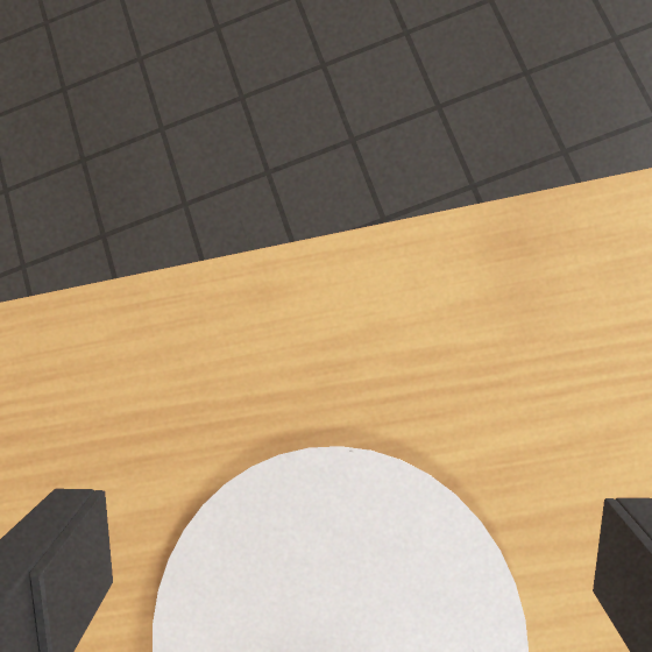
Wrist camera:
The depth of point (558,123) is 19.1 cm.
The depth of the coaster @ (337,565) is 16.9 cm.
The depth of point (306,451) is 17.7 cm.
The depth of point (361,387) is 18.2 cm.
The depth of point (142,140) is 21.0 cm.
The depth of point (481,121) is 19.4 cm.
